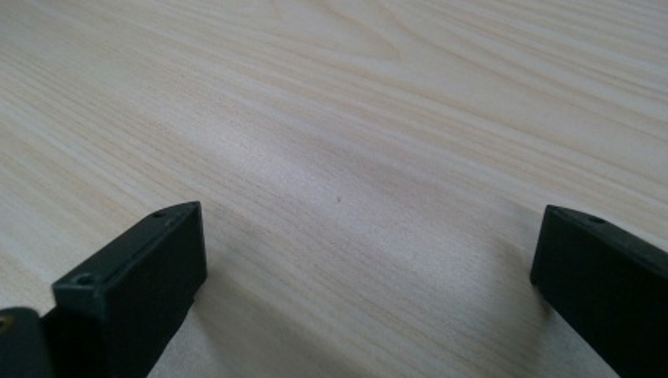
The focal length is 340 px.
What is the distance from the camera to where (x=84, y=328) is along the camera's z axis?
1.90 inches

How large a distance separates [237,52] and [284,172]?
0.06 m

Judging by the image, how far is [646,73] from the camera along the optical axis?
0.443 ft

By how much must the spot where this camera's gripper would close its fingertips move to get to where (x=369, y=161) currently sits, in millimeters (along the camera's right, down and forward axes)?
(3, -16, 4)

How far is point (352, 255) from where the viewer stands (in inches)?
4.01

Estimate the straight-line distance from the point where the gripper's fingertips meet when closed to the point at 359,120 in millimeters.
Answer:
33

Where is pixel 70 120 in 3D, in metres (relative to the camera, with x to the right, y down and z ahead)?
(-0.096, -0.025, 0.123)

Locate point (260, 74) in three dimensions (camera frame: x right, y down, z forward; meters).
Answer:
(-0.028, -0.044, 0.133)

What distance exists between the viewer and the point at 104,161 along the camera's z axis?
0.12 metres

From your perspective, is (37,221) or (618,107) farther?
(618,107)

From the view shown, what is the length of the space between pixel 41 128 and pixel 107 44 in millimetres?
44

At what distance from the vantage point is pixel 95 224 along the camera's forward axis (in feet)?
0.35

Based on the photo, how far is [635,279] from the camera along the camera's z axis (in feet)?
0.20

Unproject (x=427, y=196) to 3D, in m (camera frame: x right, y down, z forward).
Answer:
(0.030, 0.002, 0.111)

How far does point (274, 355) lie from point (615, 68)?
16.5 cm

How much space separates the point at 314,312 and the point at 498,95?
10.4 centimetres

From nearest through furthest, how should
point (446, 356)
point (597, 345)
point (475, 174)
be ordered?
point (597, 345) < point (446, 356) < point (475, 174)

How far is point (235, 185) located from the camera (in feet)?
0.37

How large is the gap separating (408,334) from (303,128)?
75mm

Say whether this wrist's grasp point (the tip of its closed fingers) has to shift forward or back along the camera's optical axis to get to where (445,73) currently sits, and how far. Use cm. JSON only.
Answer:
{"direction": "forward", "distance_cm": 2.2}

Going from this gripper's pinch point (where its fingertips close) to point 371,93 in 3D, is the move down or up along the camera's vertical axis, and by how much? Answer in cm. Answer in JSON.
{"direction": "up", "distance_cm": 4.2}

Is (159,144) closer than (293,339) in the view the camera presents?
No

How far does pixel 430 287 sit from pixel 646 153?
0.09 meters

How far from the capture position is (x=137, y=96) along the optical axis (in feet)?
0.42

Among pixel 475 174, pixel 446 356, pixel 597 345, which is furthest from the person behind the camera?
pixel 475 174

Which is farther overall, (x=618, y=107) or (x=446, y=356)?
(x=618, y=107)

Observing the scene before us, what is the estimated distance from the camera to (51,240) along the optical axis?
0.340ft
